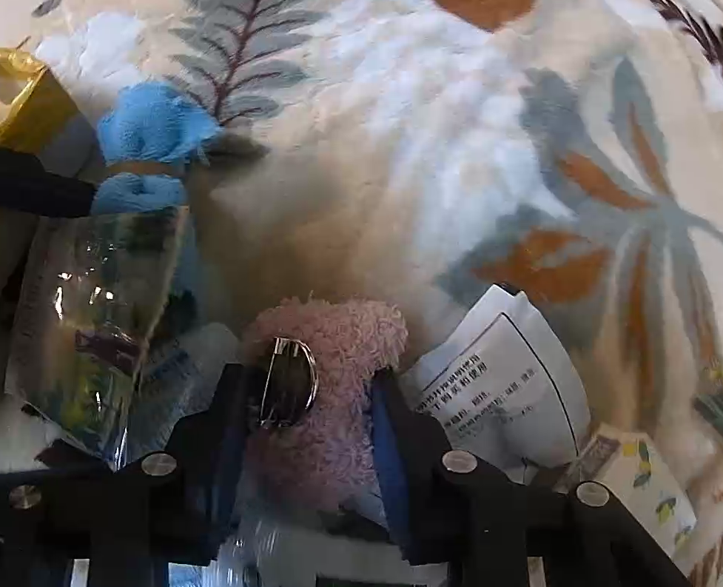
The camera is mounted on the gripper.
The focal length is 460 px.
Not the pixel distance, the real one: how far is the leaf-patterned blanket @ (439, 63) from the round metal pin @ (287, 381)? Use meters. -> roughly 0.14 m
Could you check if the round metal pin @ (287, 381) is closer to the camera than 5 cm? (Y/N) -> N
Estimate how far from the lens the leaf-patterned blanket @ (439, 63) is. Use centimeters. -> 17 cm from the camera.
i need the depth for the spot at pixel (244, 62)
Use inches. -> Roughly 7 in from the viewpoint.
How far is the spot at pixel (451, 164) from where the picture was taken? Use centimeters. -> That's 15 cm.
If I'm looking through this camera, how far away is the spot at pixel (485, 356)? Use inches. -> About 5 in from the camera.
